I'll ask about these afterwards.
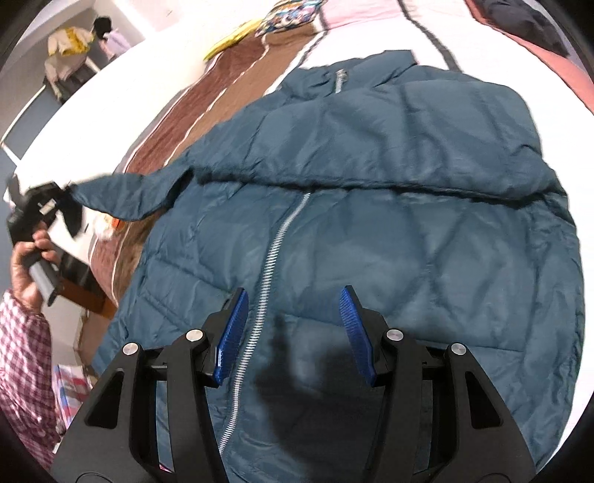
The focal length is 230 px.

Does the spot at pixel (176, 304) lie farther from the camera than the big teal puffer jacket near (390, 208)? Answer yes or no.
yes
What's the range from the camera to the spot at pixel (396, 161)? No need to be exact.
6 inches
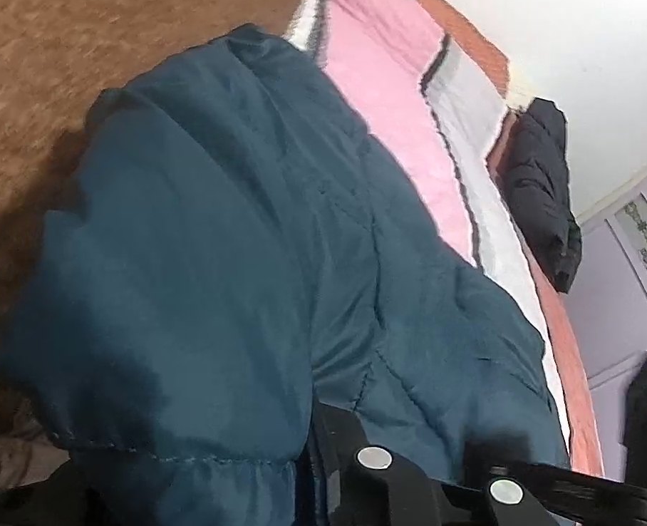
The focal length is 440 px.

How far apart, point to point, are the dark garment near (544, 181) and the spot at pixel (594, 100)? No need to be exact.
32 inches
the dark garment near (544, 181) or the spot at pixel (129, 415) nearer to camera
the spot at pixel (129, 415)
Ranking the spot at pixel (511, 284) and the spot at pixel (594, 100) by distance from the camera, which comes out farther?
the spot at pixel (594, 100)
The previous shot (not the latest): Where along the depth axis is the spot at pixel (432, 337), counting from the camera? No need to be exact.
4 inches
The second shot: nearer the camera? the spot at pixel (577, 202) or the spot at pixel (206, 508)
the spot at pixel (206, 508)
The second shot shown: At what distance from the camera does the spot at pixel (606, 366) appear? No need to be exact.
61 inches
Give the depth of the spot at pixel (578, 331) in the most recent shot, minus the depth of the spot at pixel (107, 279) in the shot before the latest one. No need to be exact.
53 inches
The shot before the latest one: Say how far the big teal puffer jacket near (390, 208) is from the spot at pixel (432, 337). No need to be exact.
4 inches
